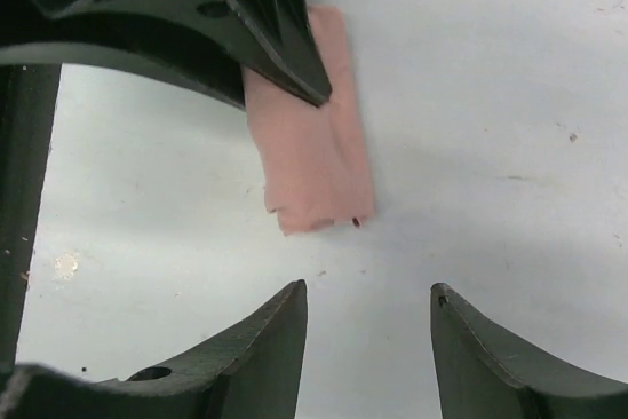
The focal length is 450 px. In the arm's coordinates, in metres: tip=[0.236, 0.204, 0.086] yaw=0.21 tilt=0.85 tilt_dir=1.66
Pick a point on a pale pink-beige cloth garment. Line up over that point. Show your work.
Pale pink-beige cloth garment: pixel (314, 153)
Where the gripper would land: (351, 269)
Error right in the image ≈ -0.017 m
Error up in the image ≈ 0.051 m
Image right, in the arm's axes = (cos(yaw), sin(yaw)) = (cos(0.21), sin(0.21)) = (0.978, 0.208)
Image up, in the arm's axes = (-sin(yaw), cos(yaw)) = (-0.208, 0.978)
Move = error right × image right + error up × image up = -0.017 × (0.978, 0.208) + 0.051 × (-0.208, 0.978) = (-0.027, 0.046) m
Target = tip + move = (0.236, 0.204) + (-0.027, 0.046) = (0.209, 0.250) m
Length of the move = √((-0.027)² + 0.046²) = 0.053 m
Lined up before the move (within 0.02 m)? 0.053 ≥ 0.02, so no
